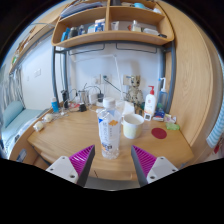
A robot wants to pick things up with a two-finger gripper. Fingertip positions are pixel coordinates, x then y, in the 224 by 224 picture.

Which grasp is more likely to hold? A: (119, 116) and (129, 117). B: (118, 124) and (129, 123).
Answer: B

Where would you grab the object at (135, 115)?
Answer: [[122, 129], [144, 128]]

